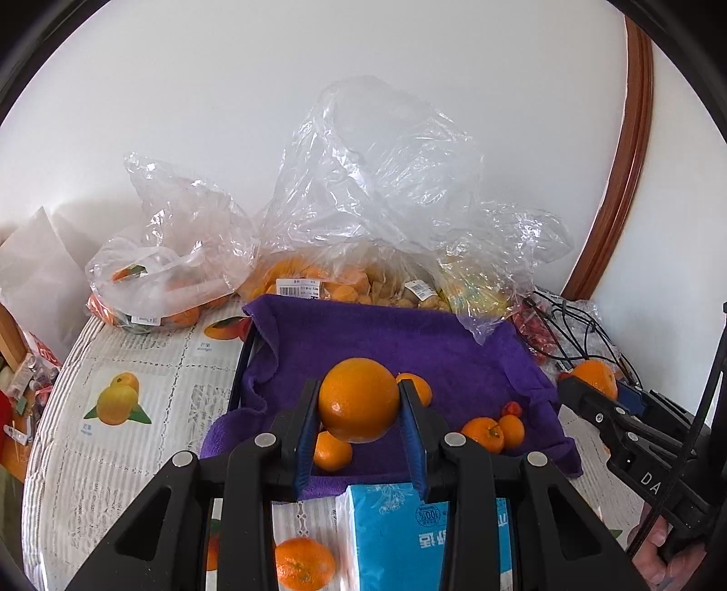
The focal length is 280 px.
**Thinking about the purple towel @ <306, 335>, would the blue tissue pack need to go farther away from the camera or closer to the camera to end up in the same spot?**
Farther

**If the fingers spread to 0.02 meters, is the orange @ <359, 393> too wide for them?**
Yes

**Does moving the purple towel @ <306, 335> to where the orange @ <359, 393> is mean moving it farther from the camera or closer to the camera?**
Closer

**From what you can see on screen, is the orange @ <359, 393> up or down from the blue tissue pack?**
Up

**If someone slid the blue tissue pack over to the purple towel @ <306, 335>, would it travel up or down in the frame?**
Up

